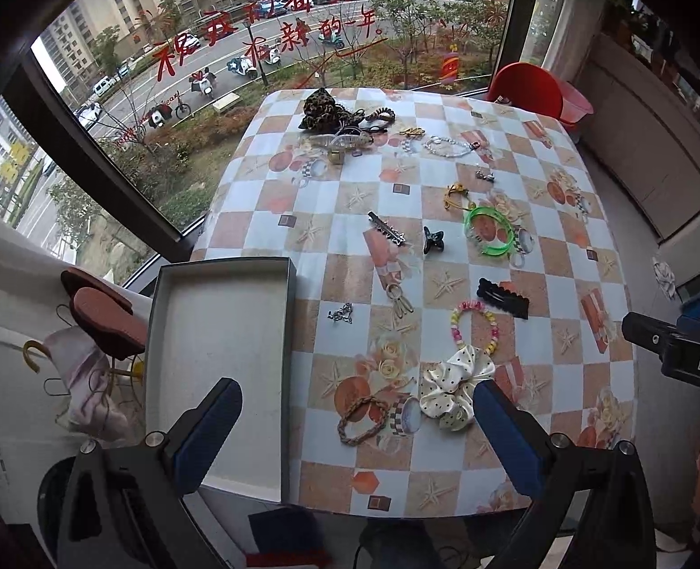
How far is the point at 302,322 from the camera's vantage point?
338 millimetres

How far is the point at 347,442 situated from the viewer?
280 millimetres

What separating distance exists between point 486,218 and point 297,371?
0.345 meters

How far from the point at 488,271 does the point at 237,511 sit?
3.462 ft

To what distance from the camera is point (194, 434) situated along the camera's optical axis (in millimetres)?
69

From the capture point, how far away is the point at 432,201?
39.3 cm

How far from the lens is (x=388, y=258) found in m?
0.363

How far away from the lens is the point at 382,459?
27.0 centimetres

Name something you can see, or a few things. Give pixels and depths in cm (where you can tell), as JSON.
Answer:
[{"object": "pastel bead bracelet", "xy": [475, 324]}, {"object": "grey tray", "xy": [218, 335], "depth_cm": 33.2}, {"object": "small silver charm", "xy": [340, 313], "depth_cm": 33.9}]

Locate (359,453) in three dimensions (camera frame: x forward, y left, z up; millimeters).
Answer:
(275, -10, -194)

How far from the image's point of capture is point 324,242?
0.378 metres

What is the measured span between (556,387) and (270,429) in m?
0.376

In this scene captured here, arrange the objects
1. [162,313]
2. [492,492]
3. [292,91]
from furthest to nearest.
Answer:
[292,91] > [162,313] > [492,492]

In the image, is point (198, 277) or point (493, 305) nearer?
point (493, 305)

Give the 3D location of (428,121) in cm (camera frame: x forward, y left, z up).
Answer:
(47.2, -15.5, 33.3)

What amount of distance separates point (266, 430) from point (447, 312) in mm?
266

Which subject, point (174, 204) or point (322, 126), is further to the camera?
point (174, 204)

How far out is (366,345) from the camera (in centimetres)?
32.2
